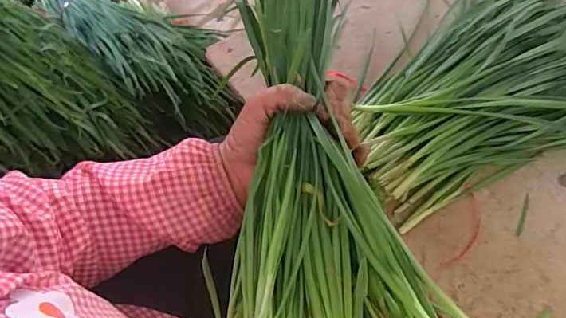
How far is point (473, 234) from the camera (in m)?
0.476
